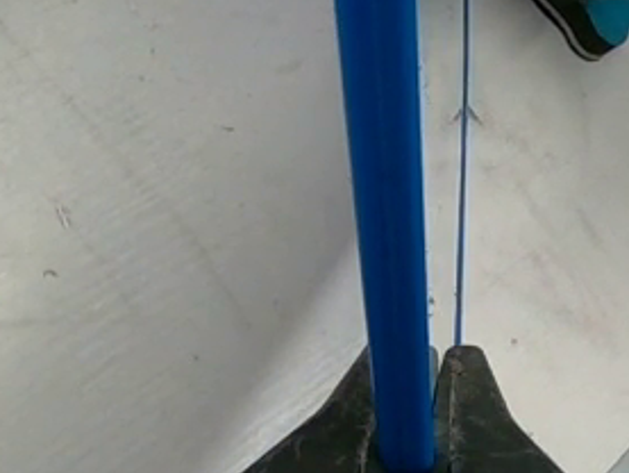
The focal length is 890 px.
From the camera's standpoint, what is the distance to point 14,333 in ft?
0.966

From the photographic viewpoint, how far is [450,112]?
14.71 inches

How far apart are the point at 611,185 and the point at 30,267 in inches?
9.71

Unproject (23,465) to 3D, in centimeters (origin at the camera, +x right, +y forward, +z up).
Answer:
(-8.7, 28.6, -7.0)

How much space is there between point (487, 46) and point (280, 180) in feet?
0.392

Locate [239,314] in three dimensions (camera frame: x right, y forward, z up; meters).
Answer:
(-0.025, 0.320, -0.028)

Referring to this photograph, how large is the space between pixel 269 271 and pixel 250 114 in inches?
2.35

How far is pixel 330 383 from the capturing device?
0.325m

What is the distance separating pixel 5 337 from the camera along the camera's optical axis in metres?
0.293

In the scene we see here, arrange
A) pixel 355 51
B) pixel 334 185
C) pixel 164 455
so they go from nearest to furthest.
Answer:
pixel 355 51 < pixel 164 455 < pixel 334 185

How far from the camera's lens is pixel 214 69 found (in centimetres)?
34.1

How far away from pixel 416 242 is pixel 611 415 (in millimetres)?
321

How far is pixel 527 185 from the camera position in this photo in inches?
14.90

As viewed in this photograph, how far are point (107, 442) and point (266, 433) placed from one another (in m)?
0.052

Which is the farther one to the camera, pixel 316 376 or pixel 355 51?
pixel 316 376

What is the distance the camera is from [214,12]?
1.137 feet

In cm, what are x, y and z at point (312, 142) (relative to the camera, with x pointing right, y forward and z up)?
(0.0, 34.7, 3.6)

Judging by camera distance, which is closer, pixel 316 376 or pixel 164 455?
pixel 164 455

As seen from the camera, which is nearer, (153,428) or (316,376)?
(153,428)

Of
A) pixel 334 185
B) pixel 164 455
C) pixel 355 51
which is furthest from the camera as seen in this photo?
pixel 334 185

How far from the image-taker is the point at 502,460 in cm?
9.1

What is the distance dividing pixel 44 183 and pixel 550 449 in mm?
214

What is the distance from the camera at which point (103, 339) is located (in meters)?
0.303
